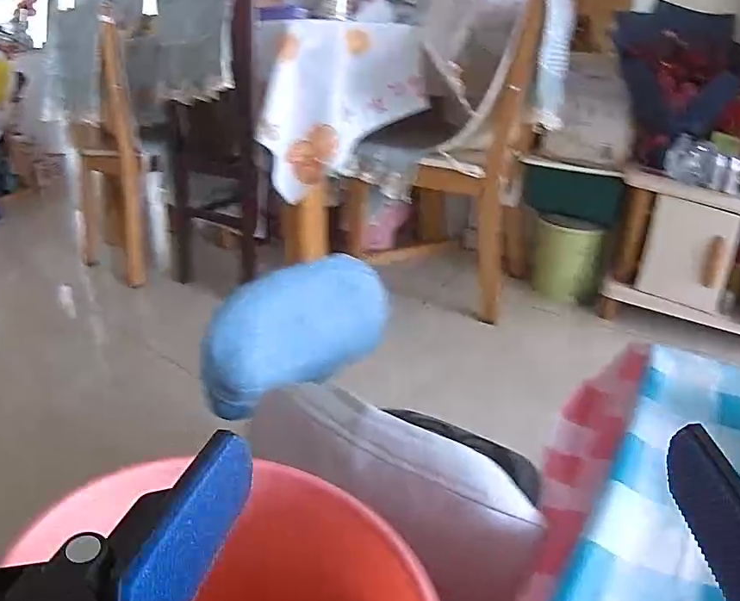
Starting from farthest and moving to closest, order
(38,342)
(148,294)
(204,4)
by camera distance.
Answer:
(148,294) → (38,342) → (204,4)

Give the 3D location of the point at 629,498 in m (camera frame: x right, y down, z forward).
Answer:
(0.160, 0.129, 0.292)

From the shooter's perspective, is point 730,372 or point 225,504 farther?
point 730,372

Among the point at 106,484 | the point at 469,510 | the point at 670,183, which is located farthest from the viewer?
the point at 670,183

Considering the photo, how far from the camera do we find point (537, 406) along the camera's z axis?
43.91 inches

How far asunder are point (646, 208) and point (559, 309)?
0.403m

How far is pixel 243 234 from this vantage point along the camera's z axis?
143.2cm

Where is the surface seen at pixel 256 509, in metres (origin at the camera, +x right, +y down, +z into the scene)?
(-0.064, 0.110, 0.264)

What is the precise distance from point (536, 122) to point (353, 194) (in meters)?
0.539

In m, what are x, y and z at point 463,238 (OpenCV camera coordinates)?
(0.347, -0.233, 1.946)

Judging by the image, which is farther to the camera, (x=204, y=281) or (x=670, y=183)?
(x=204, y=281)

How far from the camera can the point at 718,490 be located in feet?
0.247

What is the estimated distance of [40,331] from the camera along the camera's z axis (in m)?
1.386

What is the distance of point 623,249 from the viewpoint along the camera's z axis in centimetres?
136.6

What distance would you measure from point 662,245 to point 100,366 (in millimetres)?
1520

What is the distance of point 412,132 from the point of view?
138.8 cm

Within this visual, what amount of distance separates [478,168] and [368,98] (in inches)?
12.91

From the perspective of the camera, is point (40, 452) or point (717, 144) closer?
point (40, 452)

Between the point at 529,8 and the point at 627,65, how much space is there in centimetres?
36.4

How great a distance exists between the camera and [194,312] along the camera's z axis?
1.474 m

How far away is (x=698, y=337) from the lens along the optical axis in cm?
133.3

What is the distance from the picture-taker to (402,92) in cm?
125.1

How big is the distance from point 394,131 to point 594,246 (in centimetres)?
66.5
